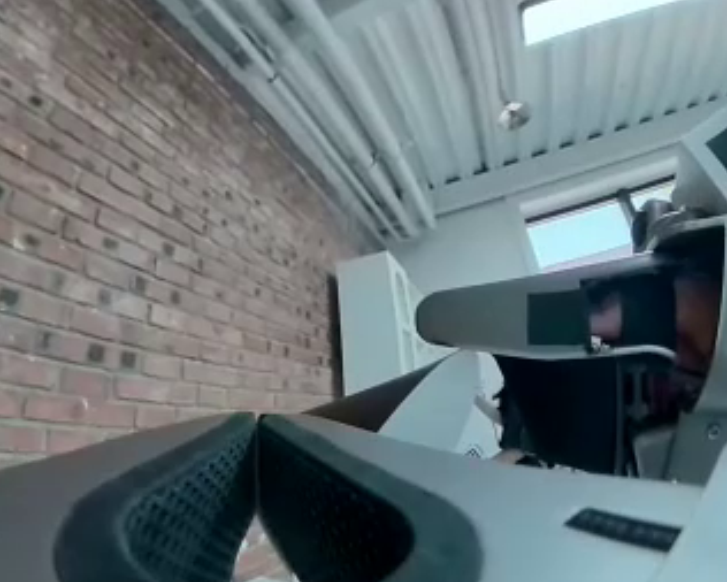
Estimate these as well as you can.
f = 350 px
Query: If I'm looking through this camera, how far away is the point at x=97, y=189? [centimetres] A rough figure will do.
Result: 58 cm
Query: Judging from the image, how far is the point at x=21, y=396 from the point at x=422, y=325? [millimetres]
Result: 637 mm
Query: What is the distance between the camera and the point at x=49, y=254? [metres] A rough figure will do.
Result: 0.46 m
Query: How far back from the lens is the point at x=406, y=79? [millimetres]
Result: 1890 mm
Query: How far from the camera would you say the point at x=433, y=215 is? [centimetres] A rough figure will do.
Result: 301 cm
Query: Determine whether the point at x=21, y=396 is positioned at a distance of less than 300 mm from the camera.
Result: No
